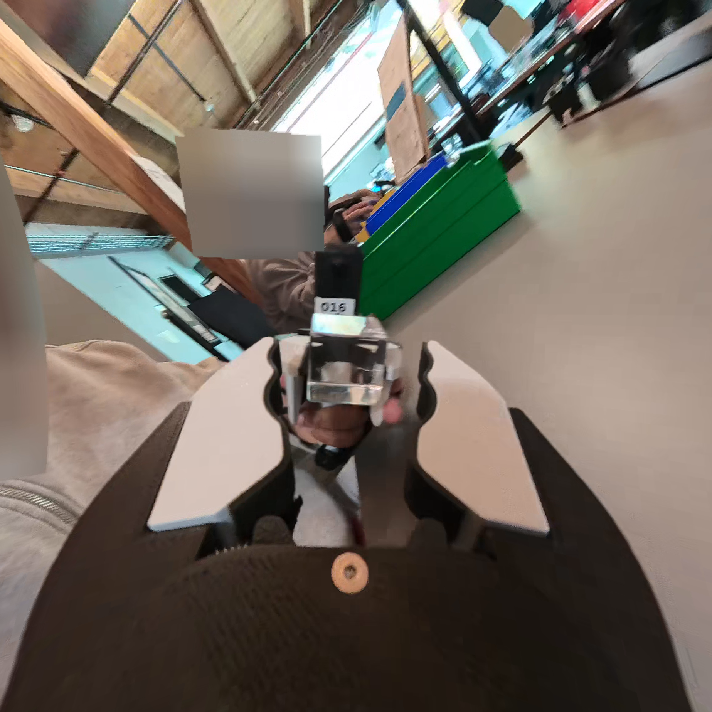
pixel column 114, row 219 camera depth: 192.3 inches
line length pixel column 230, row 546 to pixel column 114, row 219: 257.0 inches
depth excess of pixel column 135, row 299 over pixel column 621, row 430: 159.1 inches
